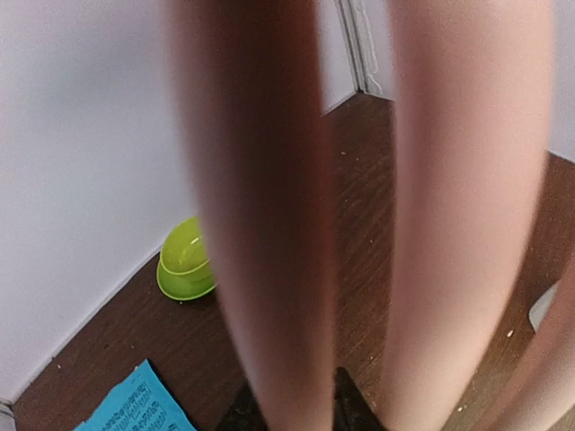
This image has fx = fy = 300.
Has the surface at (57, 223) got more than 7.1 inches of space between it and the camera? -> Yes
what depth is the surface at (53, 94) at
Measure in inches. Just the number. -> 12.5
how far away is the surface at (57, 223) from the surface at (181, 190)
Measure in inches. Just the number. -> 9.4
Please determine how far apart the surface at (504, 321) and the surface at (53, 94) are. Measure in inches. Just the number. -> 26.5
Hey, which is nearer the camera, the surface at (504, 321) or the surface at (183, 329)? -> surface at (504, 321)
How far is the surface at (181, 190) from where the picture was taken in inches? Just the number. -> 21.3
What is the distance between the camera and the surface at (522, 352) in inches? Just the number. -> 9.9
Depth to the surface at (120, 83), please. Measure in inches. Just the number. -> 15.1
